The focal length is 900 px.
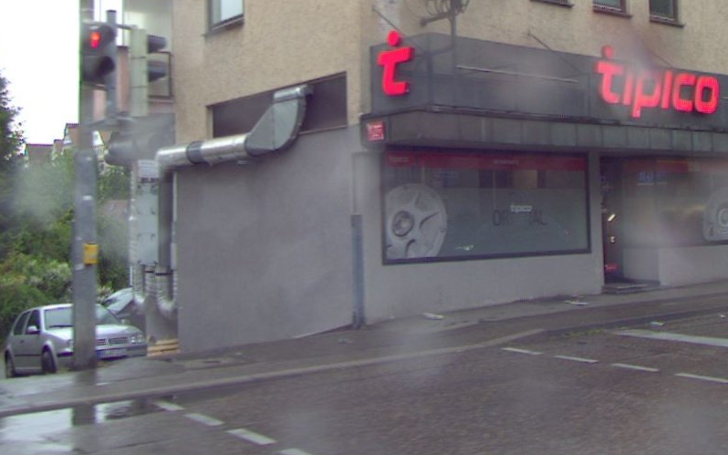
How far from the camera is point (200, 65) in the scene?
14.8 m

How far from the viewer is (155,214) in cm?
1774

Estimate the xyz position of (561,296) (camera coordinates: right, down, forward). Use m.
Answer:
(2.83, 0.94, 13.18)

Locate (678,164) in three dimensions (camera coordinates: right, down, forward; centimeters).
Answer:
(547, -107, 1598)

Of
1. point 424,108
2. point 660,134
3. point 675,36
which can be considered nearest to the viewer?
point 424,108

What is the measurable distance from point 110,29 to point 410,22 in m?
4.99

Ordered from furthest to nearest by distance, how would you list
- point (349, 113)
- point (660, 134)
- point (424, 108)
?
point (660, 134) → point (349, 113) → point (424, 108)

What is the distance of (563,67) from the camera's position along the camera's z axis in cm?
1245

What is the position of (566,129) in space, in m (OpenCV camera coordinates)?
(2.74, -1.29, 12.38)

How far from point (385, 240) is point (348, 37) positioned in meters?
2.59

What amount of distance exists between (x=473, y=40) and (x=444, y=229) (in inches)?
99.6

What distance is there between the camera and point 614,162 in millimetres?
15971

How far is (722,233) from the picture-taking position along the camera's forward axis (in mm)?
16828

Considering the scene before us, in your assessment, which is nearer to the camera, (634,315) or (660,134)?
(634,315)

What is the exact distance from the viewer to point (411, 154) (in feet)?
39.7

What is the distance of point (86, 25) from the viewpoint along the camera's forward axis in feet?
26.4

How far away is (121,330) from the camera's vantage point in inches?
612

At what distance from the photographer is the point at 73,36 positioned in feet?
26.2

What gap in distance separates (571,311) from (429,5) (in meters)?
4.37

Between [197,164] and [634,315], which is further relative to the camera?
[197,164]

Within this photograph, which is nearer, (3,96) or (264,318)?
(264,318)

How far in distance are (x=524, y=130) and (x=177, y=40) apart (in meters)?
6.63

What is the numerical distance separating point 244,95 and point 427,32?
3.70 meters
